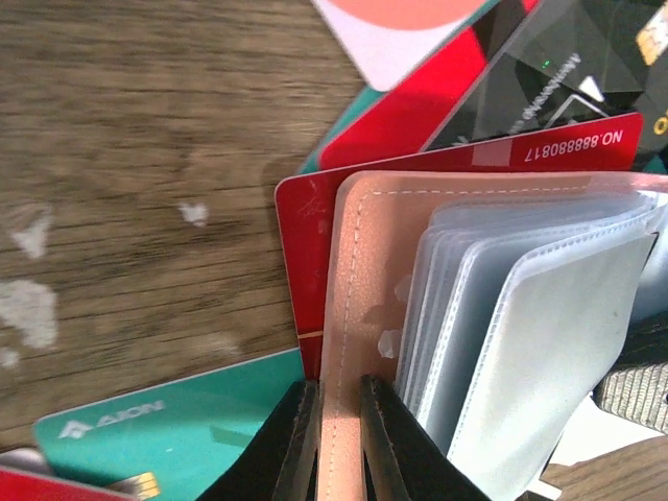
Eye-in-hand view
Compute the depth of the teal card seen at x=157, y=418 in camera coordinates. A rough figure will do. Answer: Its depth is about 0.08 metres.
How far does the spot at pixel x=242, y=68 lie from the point of view of this shot? A rough figure will do. Answer: Its depth is about 0.06 metres.
Is distance camera to the red card seen at x=297, y=251 smaller than 0.1 metres? Answer: yes
Could you estimate how far the spot at pixel x=595, y=79 is from the camera? A rough figure will do. Answer: 0.09 metres, roughly.
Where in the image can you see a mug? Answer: I can't find the mug in this picture.
